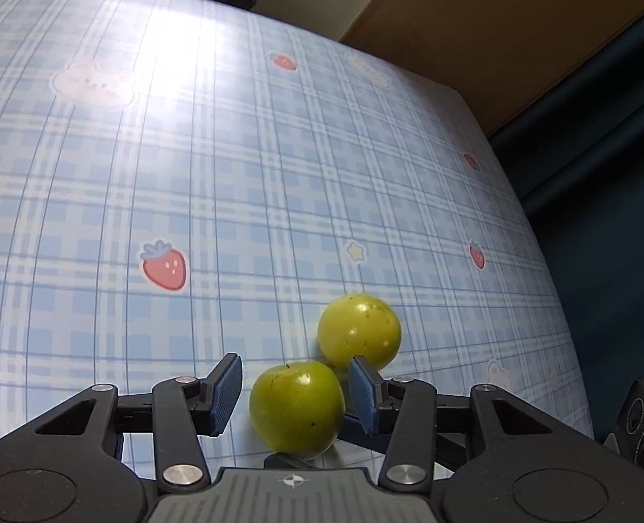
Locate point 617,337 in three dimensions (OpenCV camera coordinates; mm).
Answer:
(423, 103, 409)

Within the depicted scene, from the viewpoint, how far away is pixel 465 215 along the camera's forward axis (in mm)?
377

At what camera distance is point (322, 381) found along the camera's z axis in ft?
0.486

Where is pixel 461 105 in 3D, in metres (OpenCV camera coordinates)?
(0.224, -0.248, 0.539)

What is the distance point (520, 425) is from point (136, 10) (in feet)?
1.284

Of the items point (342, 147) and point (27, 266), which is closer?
point (27, 266)

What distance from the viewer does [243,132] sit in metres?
0.258

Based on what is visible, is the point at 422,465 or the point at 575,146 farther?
the point at 575,146

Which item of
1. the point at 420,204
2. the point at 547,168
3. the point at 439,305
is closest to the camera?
the point at 439,305

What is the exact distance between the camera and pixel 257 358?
0.194 metres

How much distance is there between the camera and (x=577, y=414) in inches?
14.53

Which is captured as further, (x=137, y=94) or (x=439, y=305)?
(x=439, y=305)

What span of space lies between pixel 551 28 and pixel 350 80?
0.379 meters

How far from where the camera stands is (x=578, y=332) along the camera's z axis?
1.494 feet

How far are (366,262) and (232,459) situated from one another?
16.0 centimetres

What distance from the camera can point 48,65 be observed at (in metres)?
0.189

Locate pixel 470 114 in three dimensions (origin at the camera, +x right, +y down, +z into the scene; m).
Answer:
(0.244, -0.239, 0.550)

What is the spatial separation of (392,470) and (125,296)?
0.155 metres

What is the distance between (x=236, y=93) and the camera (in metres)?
0.273

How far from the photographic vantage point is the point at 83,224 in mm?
168

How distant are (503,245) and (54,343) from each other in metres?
0.426

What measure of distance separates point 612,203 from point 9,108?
0.689 m

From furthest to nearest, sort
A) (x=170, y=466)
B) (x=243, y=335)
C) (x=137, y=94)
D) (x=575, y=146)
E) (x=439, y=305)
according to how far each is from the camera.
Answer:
(x=575, y=146), (x=439, y=305), (x=137, y=94), (x=243, y=335), (x=170, y=466)
